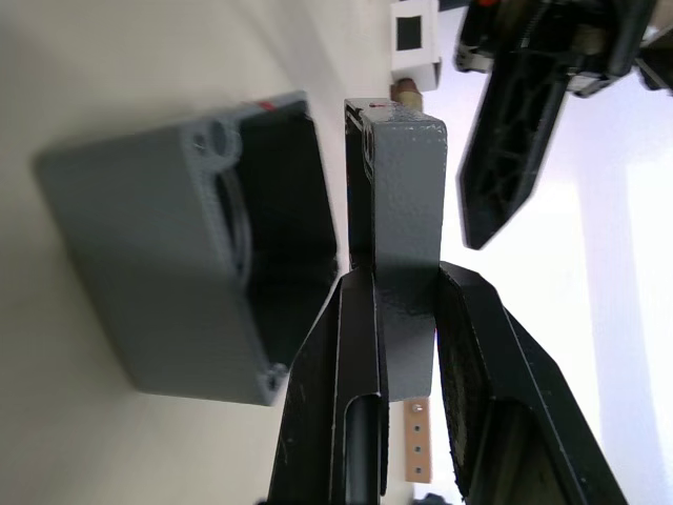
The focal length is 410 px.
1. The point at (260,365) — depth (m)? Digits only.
0.099
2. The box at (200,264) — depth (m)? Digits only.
0.091
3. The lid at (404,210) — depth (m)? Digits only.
0.088
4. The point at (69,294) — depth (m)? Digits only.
0.087
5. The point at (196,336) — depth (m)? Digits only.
0.098
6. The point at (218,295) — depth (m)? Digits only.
0.093
